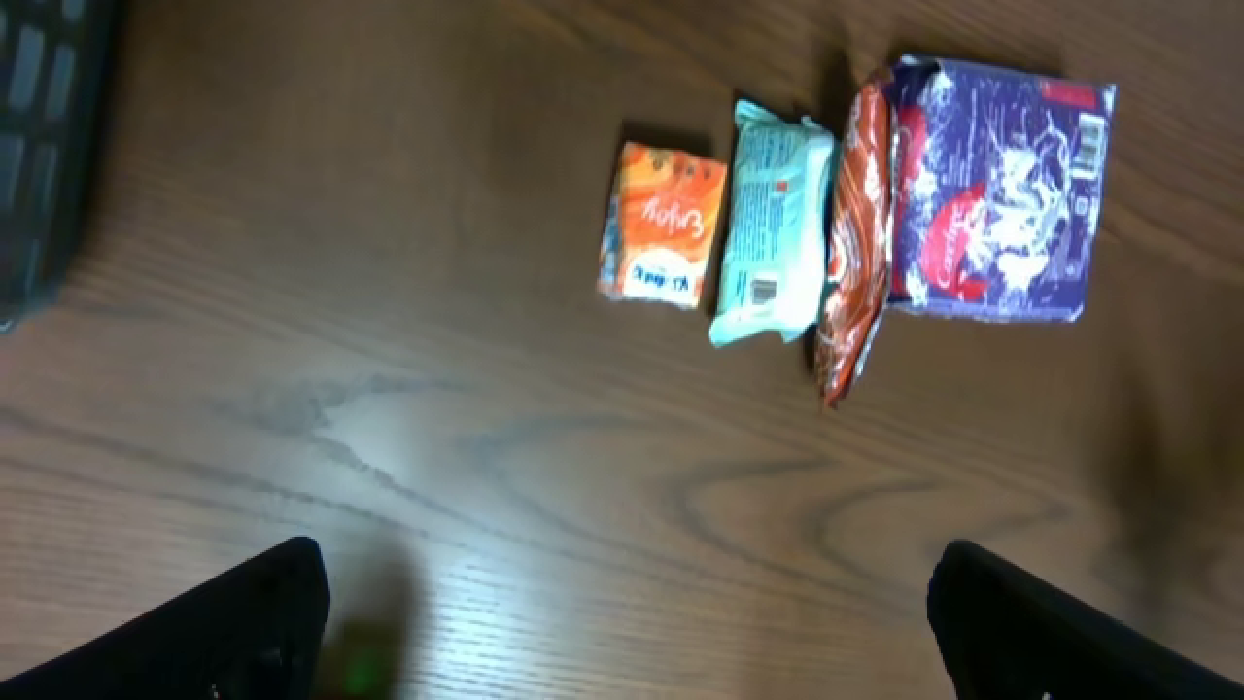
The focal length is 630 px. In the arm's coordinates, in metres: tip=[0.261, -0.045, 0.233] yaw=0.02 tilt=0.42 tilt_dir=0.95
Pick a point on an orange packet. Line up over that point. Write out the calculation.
Orange packet: pixel (667, 183)
Spot straight below the gripper: (505, 358)
Gap right in the picture ≈ 0.077 m
Gap up in the picture ≈ 0.089 m
Picture right, in the arm's axes = (cos(yaw), sin(yaw)) = (cos(0.02), sin(0.02)) = (1.000, 0.020)
Picture up, in the arm's axes = (-sin(yaw), cos(yaw)) = (-0.020, 1.000)
Move = gap right × picture right + gap up × picture up = 0.077 × (1.000, 0.020) + 0.089 × (-0.020, 1.000) = (0.075, 0.091) m
New position = tip + move = (0.261, -0.045) + (0.075, 0.091) = (0.336, 0.046) m
Distance to move = √(0.075² + 0.091²) = 0.118 m
Lined up before moving (within 0.02 m)? 0.118 ≥ 0.02, so no
